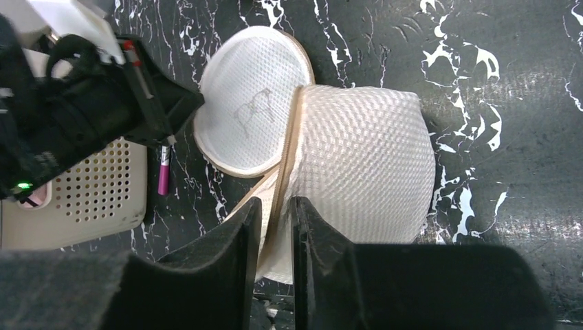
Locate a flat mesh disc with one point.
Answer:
(251,103)

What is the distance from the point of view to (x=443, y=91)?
0.787 feet

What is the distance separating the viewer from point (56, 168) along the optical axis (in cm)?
21.4

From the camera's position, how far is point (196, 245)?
0.289 feet

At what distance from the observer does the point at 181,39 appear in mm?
396

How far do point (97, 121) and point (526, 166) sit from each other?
1.066ft

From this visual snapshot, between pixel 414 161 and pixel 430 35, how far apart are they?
0.114m

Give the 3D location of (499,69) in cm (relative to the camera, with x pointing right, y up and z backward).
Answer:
(15.5, 7.3, -22.0)

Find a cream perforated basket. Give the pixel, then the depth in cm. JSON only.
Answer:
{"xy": [89, 200], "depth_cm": 36.9}

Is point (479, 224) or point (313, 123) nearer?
point (313, 123)

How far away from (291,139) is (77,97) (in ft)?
0.603

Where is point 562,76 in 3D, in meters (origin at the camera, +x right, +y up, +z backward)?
(0.185, 0.063, -0.202)

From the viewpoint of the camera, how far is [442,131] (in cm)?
24.2

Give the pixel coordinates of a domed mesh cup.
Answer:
[365,172]

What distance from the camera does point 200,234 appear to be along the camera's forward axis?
1.299 feet

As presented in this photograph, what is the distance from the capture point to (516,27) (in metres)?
0.213

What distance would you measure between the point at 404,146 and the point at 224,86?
226 mm

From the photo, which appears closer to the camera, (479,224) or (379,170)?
(379,170)

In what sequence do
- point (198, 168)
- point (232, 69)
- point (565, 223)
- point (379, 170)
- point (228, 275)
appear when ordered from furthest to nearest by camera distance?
point (198, 168) > point (232, 69) > point (565, 223) > point (379, 170) > point (228, 275)

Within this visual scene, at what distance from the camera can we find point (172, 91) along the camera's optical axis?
305 millimetres
